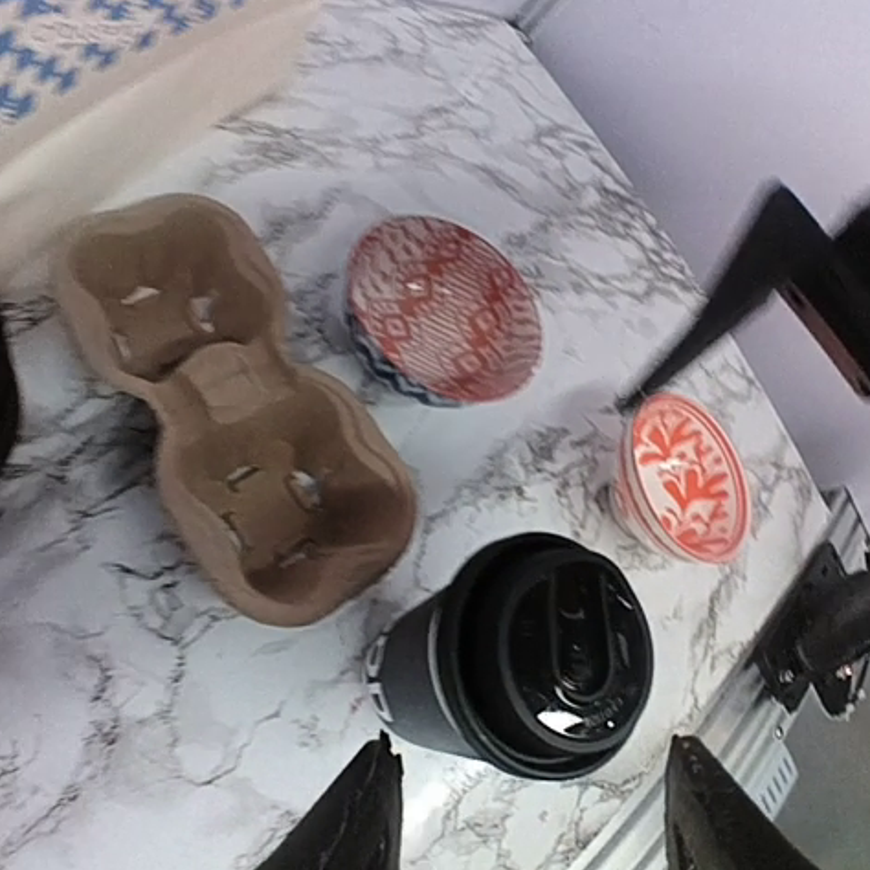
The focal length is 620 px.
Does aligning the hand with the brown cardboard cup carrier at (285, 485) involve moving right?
No.
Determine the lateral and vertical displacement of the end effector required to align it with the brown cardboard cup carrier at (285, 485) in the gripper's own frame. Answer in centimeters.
11.8 centimeters left, 4.7 centimeters down.
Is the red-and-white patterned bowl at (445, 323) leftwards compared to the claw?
Yes.
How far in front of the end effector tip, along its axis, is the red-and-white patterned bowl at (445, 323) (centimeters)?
30.4 centimeters.
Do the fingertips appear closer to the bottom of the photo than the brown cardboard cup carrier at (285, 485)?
Yes.
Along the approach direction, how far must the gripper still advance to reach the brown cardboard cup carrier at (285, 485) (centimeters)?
18.7 centimeters.
